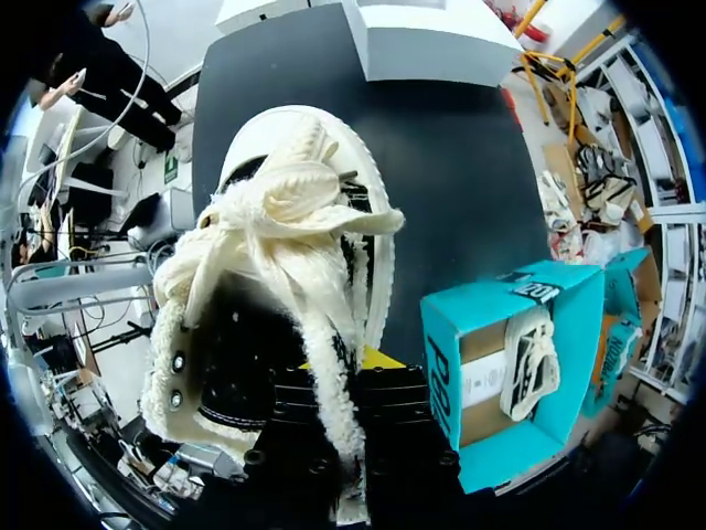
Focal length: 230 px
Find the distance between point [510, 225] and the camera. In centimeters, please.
35.3 cm

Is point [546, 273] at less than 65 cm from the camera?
Yes

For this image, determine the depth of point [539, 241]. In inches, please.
13.8 in

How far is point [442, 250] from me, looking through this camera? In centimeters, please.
36.0 cm

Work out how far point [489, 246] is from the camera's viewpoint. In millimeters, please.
357 mm

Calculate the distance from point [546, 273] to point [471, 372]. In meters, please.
0.228 m

